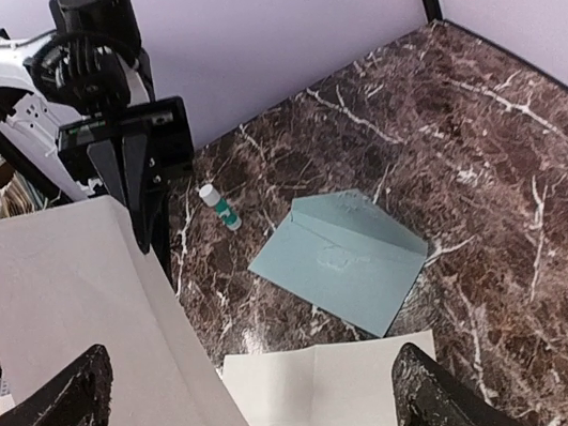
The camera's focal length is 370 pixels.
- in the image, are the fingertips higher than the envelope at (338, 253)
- No.
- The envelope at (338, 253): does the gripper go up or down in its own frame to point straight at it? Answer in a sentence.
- For pointing at the envelope at (338, 253), the required vertical shift in the gripper frame is down.
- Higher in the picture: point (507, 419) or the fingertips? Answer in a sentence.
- In the picture, the fingertips appear higher than point (507, 419).
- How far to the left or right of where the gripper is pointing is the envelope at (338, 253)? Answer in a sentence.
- The left/right gap between the gripper fingers and the envelope at (338, 253) measures 0.110 m to the right.
